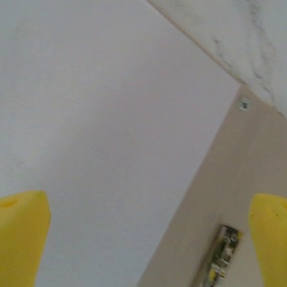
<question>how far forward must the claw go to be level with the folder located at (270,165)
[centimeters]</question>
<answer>Something like 12.0 centimeters.</answer>
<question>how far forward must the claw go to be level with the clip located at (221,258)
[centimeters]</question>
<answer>Something like 6.8 centimeters.</answer>
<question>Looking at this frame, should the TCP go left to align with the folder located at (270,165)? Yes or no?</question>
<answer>No.</answer>
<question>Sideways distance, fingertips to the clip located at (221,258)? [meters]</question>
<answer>It's 0.060 meters right.</answer>
